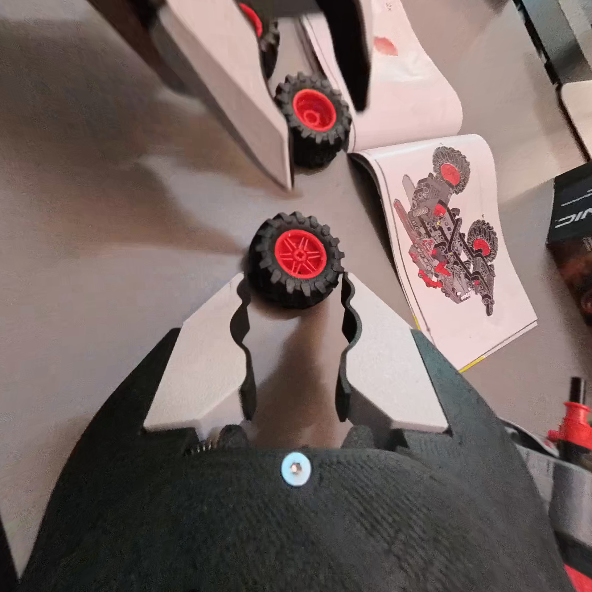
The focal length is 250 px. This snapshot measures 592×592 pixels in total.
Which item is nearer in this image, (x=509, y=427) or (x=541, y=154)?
(x=509, y=427)

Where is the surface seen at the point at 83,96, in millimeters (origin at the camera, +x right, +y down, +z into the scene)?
(-124, -116, 145)

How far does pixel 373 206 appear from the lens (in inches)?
7.69

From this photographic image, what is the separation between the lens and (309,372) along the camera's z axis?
0.515ft

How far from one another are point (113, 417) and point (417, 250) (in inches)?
8.02

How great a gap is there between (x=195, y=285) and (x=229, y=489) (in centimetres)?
11.8

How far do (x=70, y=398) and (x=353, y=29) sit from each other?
0.670 feet

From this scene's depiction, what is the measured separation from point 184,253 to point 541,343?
0.998 feet

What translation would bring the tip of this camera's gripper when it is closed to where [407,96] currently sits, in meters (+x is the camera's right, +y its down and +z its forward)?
(0.095, -0.156, 0.060)

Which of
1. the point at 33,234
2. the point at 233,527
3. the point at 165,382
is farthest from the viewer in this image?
the point at 33,234

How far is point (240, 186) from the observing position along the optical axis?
0.165 metres

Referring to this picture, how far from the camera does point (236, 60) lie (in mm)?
73

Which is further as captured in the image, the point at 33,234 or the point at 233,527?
the point at 33,234

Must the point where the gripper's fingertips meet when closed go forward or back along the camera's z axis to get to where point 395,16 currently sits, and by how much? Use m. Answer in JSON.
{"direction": "forward", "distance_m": 0.085}

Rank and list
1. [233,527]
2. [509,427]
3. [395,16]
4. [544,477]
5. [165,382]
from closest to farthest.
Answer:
[233,527] < [165,382] < [544,477] < [509,427] < [395,16]

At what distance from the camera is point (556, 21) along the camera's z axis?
0.343 m

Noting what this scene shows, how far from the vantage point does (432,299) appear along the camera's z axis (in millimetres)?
195

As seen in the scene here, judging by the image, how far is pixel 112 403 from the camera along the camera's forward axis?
0.066 meters

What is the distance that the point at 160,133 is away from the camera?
15.5cm

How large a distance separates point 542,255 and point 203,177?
0.317m

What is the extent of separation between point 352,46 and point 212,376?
139mm

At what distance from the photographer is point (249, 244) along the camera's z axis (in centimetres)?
16.0

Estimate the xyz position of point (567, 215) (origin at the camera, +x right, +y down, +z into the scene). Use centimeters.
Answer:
(26.8, -8.0, 24.5)

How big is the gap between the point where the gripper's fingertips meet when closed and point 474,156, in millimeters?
191

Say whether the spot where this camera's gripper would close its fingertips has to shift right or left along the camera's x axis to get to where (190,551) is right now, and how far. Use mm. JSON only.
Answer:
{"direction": "left", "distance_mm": 17}

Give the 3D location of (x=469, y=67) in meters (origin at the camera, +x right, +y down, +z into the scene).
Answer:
(0.184, -0.242, 0.263)
